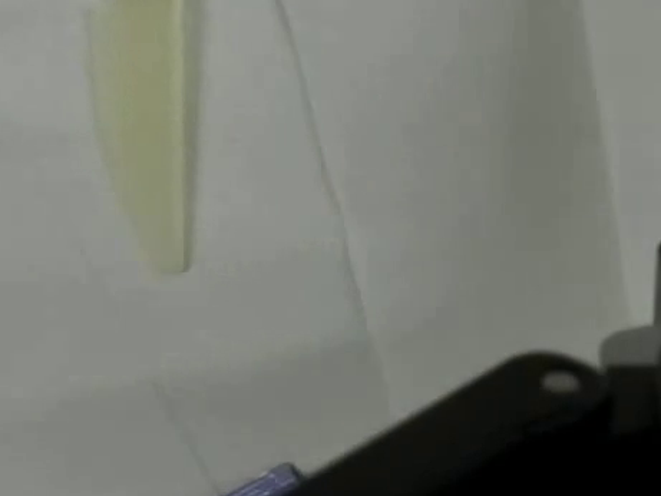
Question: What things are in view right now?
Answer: I can see a pale yellow blade-shaped object, a creased whitish surface, a bit of something shiny and bluish-purple, and dark gripper parts.

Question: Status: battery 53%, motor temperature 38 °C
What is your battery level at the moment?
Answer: My battery is at 53%.

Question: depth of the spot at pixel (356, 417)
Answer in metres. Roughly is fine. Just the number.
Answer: 0.26

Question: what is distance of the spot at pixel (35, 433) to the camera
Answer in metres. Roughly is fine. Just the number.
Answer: 0.28

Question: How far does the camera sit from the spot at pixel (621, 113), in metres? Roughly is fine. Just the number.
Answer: 0.20

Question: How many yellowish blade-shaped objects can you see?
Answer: Just one.

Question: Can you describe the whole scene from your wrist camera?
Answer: I'm looking at a creased, greyish-white surface with a pale yellow, blade-like object coming in from the top left. A dark part, probably of my gripper, reaches in from the lower right. A small shiny bluish-purple piece shows at the bottom edge.

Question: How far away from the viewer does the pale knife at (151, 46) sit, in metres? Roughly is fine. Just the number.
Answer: 0.21

